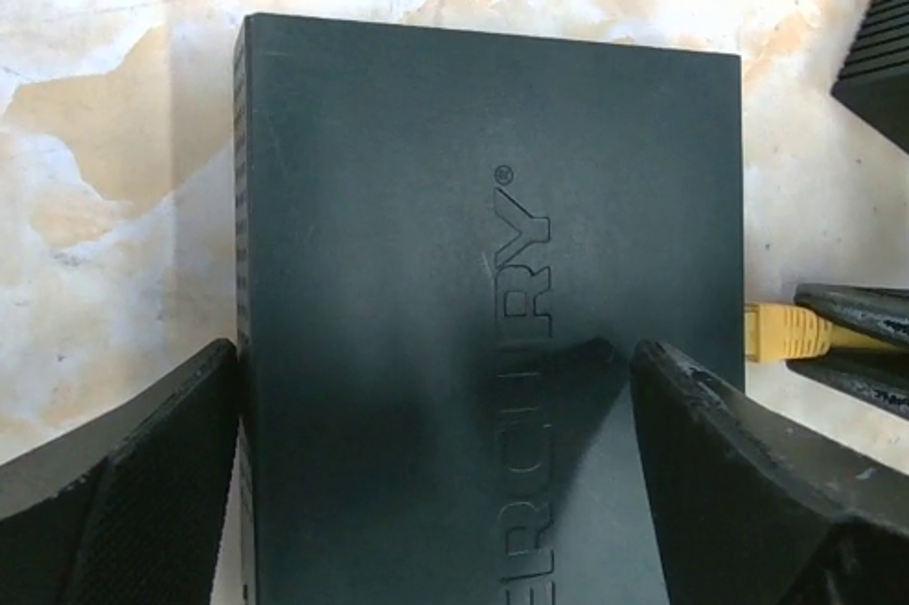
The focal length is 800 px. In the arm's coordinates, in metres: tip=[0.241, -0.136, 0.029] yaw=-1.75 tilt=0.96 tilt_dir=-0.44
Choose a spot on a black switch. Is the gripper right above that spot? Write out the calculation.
Black switch: pixel (389, 225)
Going straight down, the gripper lands at: (445, 362)
Offset right in the image ≈ -0.014 m
Offset up in the image ≈ 0.025 m
Image right, in the arm's axes = (cos(yaw), sin(yaw)) = (cos(-1.75), sin(-1.75)) = (-0.178, -0.984)
Image up, in the arm's axes = (-sin(yaw), cos(yaw)) = (0.984, -0.178)
Move = offset right * image right + offset up * image up = -0.014 * (-0.178, -0.984) + 0.025 * (0.984, -0.178) = (0.027, 0.009) m
Goal = tip + move = (0.241, -0.136) + (0.027, 0.009) = (0.268, -0.127) m
Length of the move = sqrt(0.027^2 + 0.009^2) = 0.028 m
Lined up (within 0.02 m)? 0.028 >= 0.02, so no
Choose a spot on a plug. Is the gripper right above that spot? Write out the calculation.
Plug: pixel (781, 331)
Going straight down, the gripper lands at: (445, 362)
Offset right in the image ≈ 0.077 m
Offset up in the image ≈ 0.005 m
Image right, in the arm's axes = (cos(yaw), sin(yaw)) = (cos(-1.75), sin(-1.75)) = (-0.178, -0.984)
Image up, in the arm's axes = (-sin(yaw), cos(yaw)) = (0.984, -0.178)
Move = offset right * image right + offset up * image up = 0.077 * (-0.178, -0.984) + 0.005 * (0.984, -0.178) = (-0.009, -0.077) m
Goal = tip + move = (0.241, -0.136) + (-0.009, -0.077) = (0.232, -0.213) m
Length of the move = sqrt((-0.009)^2 + (-0.077)^2) = 0.078 m
Lined up (within 0.02 m)? 0.078 >= 0.02, so no
